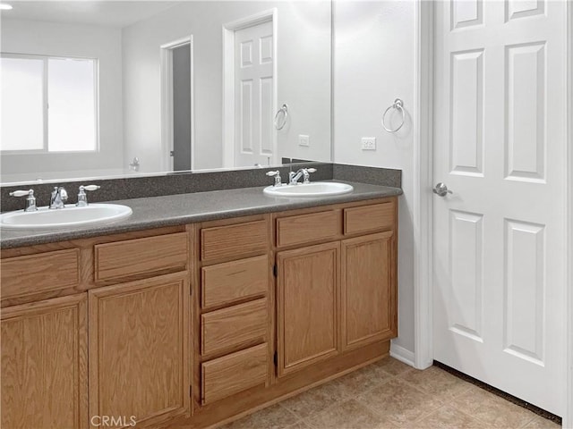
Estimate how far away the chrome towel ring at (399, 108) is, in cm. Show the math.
Opposite edges: (396, 98), (392, 133)
Actual span ≈ 17.9 cm
Span in the image = √((396 - 392)² + (133 - 98)²) = 35 px
Focal length ≈ 530 px
Distance from the camera = focal length × actual span / span in the image = 530 × 17.9 / 35 = 271.1 cm
